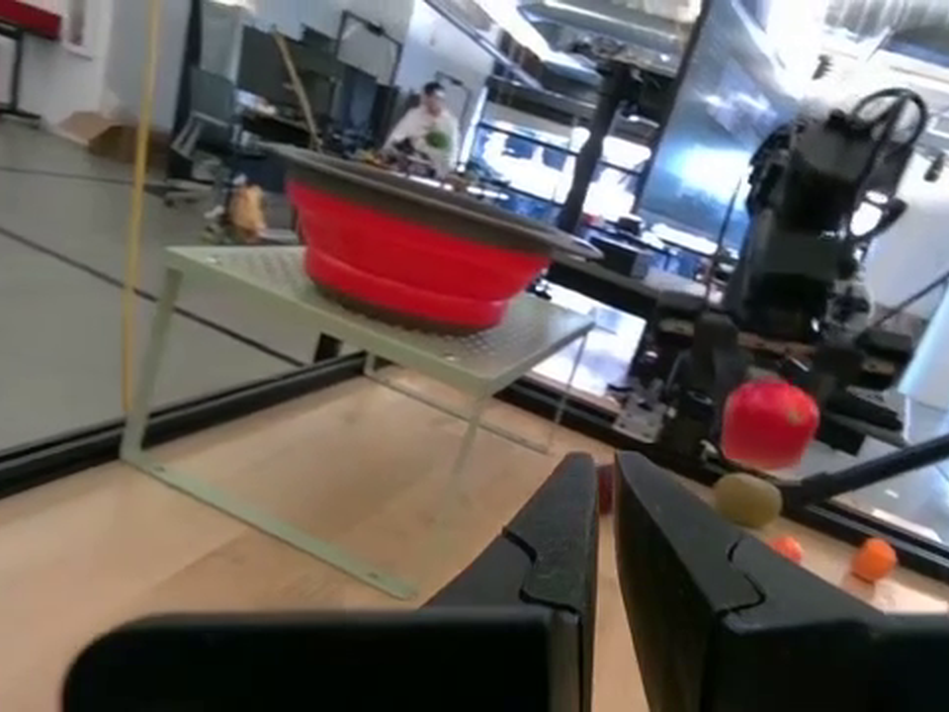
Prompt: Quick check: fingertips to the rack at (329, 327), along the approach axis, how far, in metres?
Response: 0.262

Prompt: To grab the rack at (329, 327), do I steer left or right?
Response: left

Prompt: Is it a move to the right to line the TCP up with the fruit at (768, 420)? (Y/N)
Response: Y

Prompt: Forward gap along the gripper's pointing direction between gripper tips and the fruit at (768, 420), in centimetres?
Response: 27.0

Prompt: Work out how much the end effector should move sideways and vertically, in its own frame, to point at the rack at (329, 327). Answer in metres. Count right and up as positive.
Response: [-0.135, -0.053]

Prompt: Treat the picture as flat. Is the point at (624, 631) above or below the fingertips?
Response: below

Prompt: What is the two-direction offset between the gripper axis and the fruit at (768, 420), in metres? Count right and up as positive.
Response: [0.132, -0.116]

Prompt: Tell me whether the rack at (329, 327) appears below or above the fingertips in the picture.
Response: above

